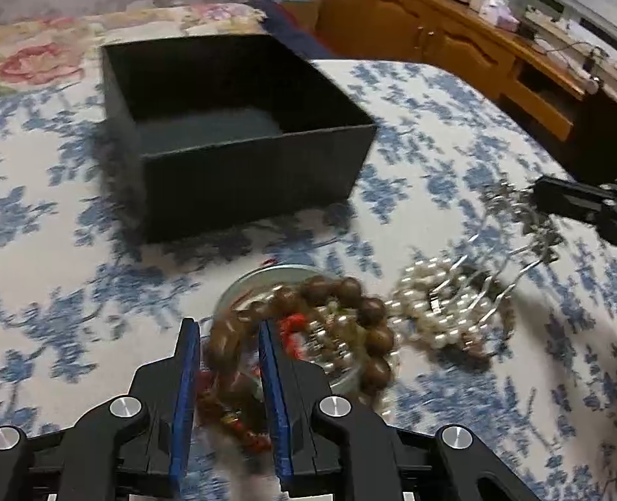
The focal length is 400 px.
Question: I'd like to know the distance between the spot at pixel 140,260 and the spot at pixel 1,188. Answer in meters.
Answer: My estimate is 0.106 m.

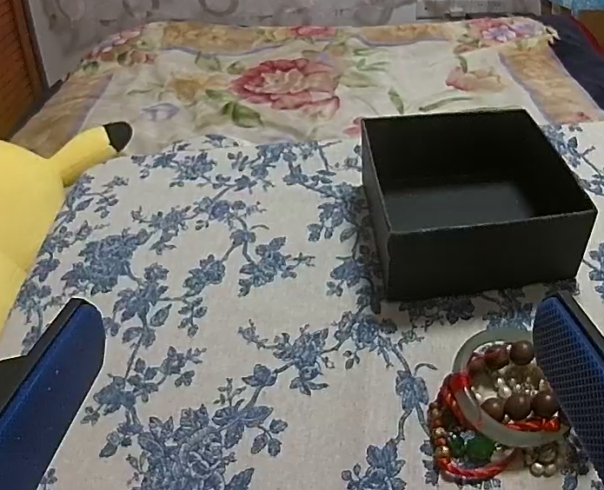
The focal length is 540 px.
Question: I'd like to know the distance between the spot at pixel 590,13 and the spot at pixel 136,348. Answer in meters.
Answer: My estimate is 1.968 m.

